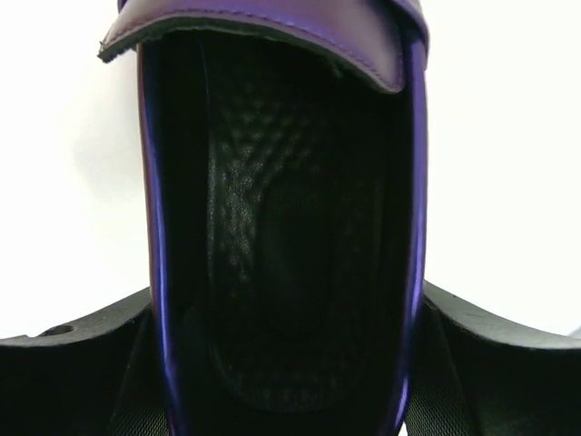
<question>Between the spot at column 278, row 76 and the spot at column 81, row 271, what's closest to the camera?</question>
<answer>spot at column 278, row 76</answer>
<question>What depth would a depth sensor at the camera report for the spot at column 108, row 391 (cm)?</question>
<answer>7.1</answer>
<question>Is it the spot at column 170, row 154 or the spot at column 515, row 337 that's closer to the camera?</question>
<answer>spot at column 515, row 337</answer>
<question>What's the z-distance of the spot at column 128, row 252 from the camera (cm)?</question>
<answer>17.3</answer>
